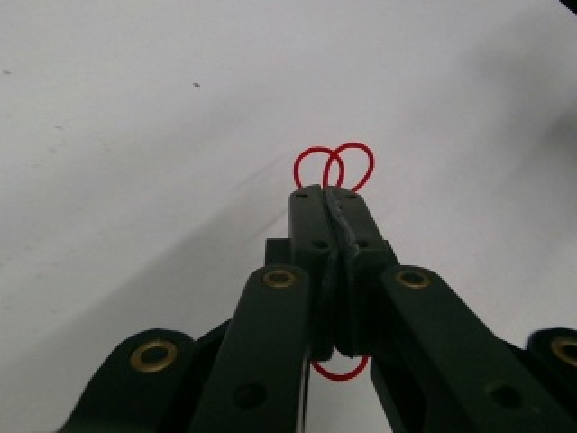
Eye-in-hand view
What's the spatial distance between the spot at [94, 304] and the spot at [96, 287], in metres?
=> ~0.005 m
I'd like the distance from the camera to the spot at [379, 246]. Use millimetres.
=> ~84 mm
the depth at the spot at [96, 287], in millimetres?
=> ~116 mm
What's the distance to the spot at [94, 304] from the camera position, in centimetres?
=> ~11.4 cm
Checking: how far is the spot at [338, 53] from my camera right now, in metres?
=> ~0.184 m
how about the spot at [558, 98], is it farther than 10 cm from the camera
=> Yep
